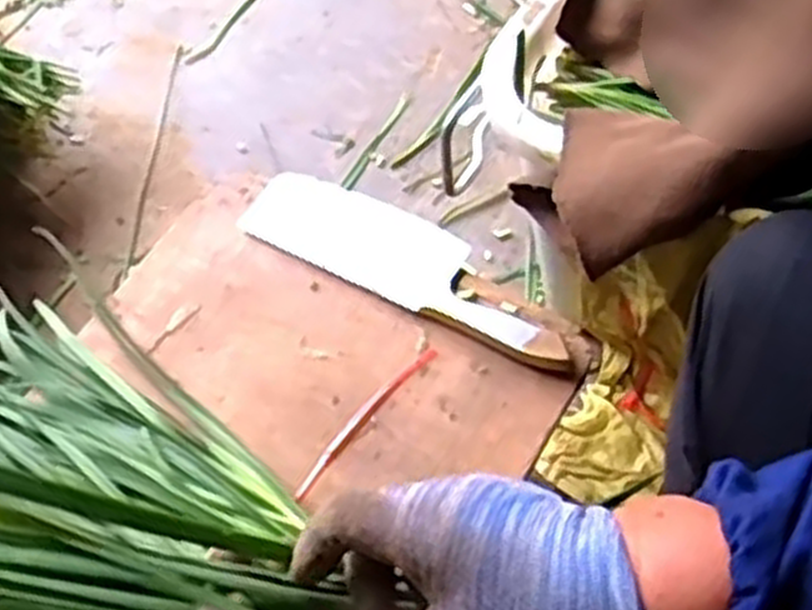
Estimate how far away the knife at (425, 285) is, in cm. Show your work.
Edge pixels: (247, 208), (571, 361)
Actual size parallel to the image plane ~ 27.0 cm
Apparent size = sqrt((571 - 247)**2 + (361 - 208)**2) = 358 px
Focal length ~ 960 px
Depth = focal length * actual size / apparent size = 960 * 27.0 / 358 = 72.4 cm
